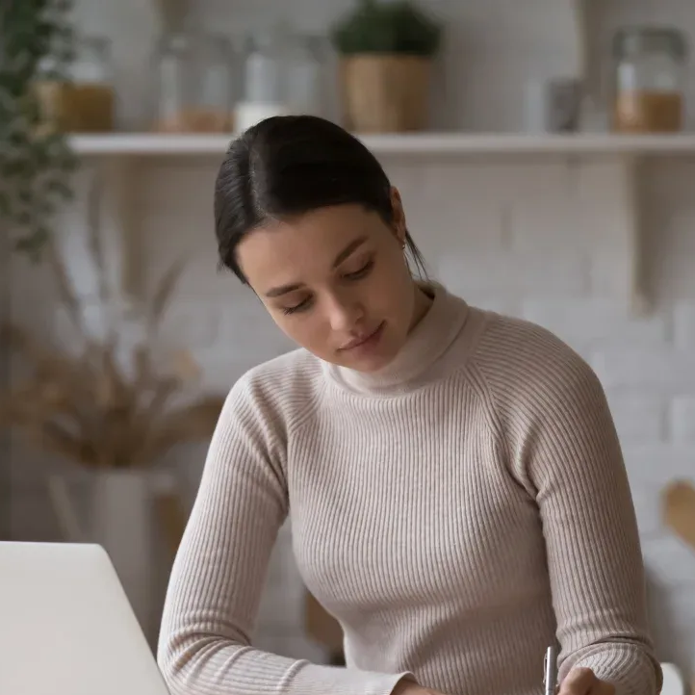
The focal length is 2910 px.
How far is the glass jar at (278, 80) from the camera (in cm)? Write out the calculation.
Edge pixels: (317, 37), (235, 132)
Physical size ≈ 22.0 cm
Size in the image = √((317 − 235)² + (132 − 37)²) = 125 px
Distance from the camera = focal length × physical size / size in the image = 2910 × 22.0 / 125 = 512.2 cm
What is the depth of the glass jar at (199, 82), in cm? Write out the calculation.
Edge pixels: (192, 32), (192, 133)
Physical size ≈ 17.7 cm
Size in the image = 133 − 32 = 101 px
Distance from the camera = focal length × physical size / size in the image = 2910 × 17.7 / 101 = 510.0 cm
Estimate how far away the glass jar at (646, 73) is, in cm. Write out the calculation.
Edge pixels: (650, 25), (650, 133)
Physical size ≈ 18.3 cm
Size in the image = 133 − 25 = 108 px
Distance from the camera = focal length × physical size / size in the image = 2910 × 18.3 / 108 = 493.1 cm
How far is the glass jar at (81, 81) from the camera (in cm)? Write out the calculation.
Edge pixels: (79, 37), (79, 133)
Physical size ≈ 17.0 cm
Size in the image = 133 − 37 = 96 px
Distance from the camera = focal length × physical size / size in the image = 2910 × 17.0 / 96 = 515.3 cm
